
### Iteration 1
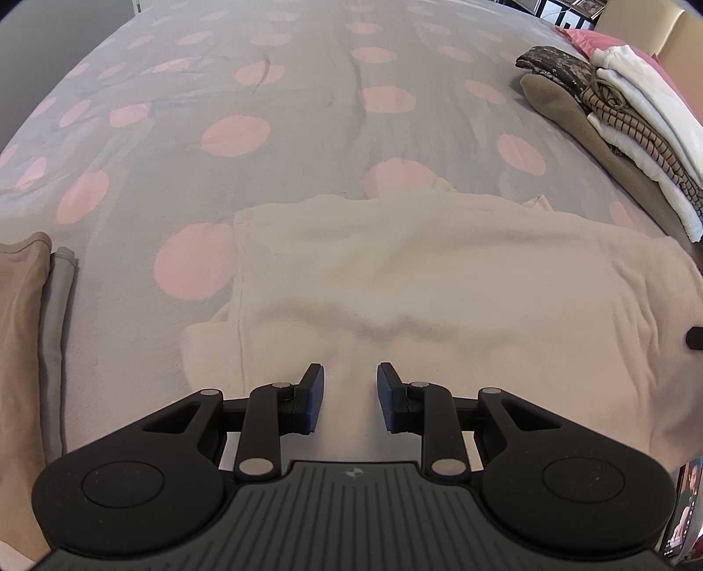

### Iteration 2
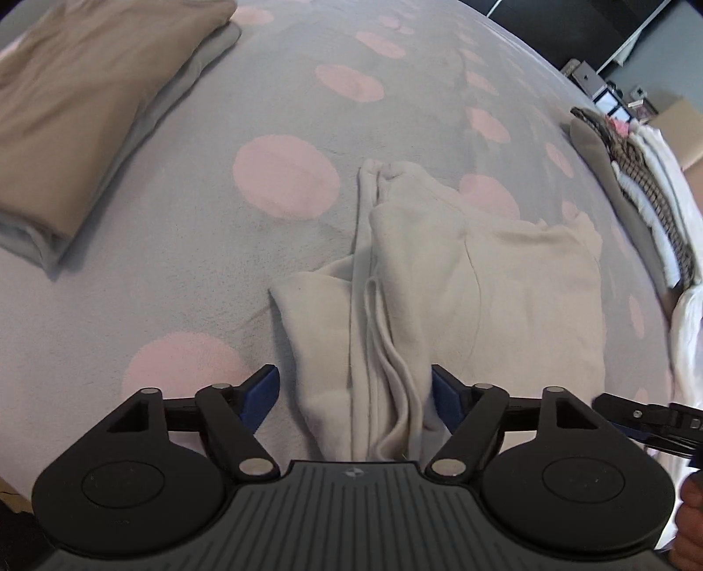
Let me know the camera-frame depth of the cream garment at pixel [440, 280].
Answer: It's roughly 6.8 inches from the lens.
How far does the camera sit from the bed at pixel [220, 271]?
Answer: Roughly 6.5 inches from the viewpoint.
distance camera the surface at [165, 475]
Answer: It's about 2.0 inches away.
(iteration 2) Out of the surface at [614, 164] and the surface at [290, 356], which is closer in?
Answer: The surface at [290, 356].
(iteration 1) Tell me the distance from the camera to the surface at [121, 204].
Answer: 9.8 inches or so.
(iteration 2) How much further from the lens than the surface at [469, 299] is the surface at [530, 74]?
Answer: It's 20.1 inches farther away.
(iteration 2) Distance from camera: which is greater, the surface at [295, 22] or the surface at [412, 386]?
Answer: The surface at [295, 22].
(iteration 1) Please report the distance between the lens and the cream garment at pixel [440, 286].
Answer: That's 8.7 inches.
